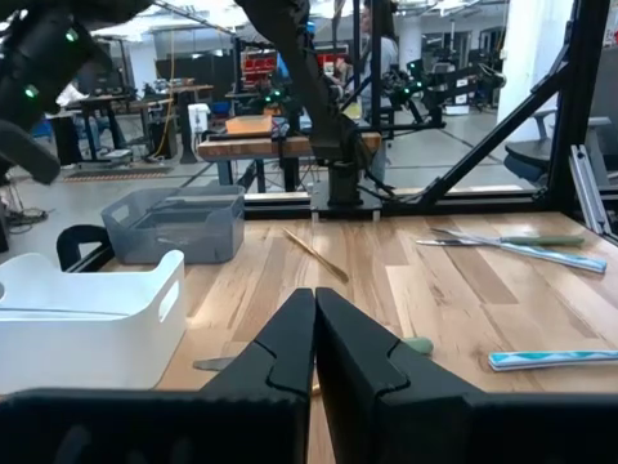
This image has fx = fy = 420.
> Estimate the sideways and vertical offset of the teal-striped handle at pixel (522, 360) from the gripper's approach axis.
Right: 18.7 centimetres / down: 15.5 centimetres.
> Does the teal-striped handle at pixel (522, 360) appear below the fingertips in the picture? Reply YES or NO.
YES.
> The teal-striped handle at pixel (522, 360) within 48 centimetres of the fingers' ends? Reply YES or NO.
YES.
